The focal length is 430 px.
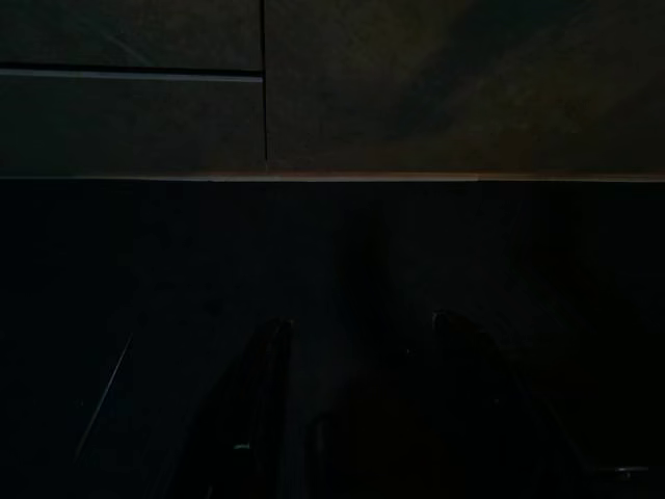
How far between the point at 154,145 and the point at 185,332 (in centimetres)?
30.5

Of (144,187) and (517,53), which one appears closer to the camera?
(517,53)

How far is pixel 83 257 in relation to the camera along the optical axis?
25.80 inches

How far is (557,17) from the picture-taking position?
307mm

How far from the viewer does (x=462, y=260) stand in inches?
28.71

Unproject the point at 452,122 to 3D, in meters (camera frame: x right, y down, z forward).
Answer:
(0.129, -0.142, 0.473)

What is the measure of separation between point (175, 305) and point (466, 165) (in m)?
0.501

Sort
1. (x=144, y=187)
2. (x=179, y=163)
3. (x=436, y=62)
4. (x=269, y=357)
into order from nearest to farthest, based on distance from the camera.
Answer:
1. (x=269, y=357)
2. (x=436, y=62)
3. (x=179, y=163)
4. (x=144, y=187)

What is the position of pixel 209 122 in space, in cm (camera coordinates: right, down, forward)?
(-13.8, -13.3, 44.4)

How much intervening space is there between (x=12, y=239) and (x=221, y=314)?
13.56 inches

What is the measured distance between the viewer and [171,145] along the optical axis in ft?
1.630

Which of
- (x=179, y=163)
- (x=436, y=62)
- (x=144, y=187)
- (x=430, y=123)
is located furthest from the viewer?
(x=144, y=187)

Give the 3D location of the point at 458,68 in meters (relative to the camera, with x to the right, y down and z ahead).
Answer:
(0.105, -0.158, 0.366)

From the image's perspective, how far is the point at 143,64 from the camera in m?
0.338

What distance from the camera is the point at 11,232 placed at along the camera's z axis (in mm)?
644

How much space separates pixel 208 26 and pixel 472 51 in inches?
8.25

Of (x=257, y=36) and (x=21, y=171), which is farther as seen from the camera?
(x=21, y=171)

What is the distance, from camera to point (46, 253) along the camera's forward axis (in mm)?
647

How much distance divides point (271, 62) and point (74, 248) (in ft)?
1.652

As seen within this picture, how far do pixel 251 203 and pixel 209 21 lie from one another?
1.392 ft

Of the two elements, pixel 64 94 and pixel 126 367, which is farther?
pixel 126 367

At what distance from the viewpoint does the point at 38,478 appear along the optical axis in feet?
1.951

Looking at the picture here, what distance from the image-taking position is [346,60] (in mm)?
347
